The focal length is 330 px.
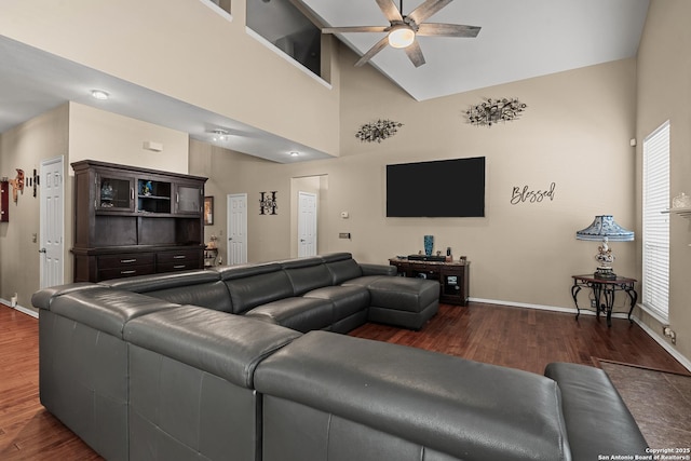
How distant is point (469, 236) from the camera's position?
5.32 m

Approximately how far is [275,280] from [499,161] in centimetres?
381

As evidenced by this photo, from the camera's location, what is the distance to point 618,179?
433cm

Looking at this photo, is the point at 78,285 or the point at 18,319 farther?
the point at 18,319

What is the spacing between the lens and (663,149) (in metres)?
3.35

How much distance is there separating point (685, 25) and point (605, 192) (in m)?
2.14

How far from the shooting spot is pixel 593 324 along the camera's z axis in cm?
404

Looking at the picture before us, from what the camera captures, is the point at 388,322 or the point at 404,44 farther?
the point at 388,322

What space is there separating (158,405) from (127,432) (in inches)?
12.1

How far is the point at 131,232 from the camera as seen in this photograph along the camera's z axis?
14.6 ft

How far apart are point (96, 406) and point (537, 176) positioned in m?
5.37

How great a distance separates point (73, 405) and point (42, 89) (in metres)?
3.37

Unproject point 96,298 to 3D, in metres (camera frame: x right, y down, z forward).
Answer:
(-1.34, 0.37, 1.78)

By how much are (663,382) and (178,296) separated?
3.34m

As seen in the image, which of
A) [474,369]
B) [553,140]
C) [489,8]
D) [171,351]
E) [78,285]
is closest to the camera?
[474,369]

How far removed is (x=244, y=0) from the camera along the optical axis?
4.22 m

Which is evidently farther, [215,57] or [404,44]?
[215,57]

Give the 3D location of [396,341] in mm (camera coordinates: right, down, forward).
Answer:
(524, 1136, 3381)

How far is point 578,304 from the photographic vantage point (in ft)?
15.0

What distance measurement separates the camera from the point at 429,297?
12.7 feet

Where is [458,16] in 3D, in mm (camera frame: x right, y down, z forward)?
(1334, -2527, 3912)

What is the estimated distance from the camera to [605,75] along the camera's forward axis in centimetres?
438

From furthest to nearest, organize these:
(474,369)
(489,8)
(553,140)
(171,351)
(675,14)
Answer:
(553,140)
(489,8)
(675,14)
(171,351)
(474,369)
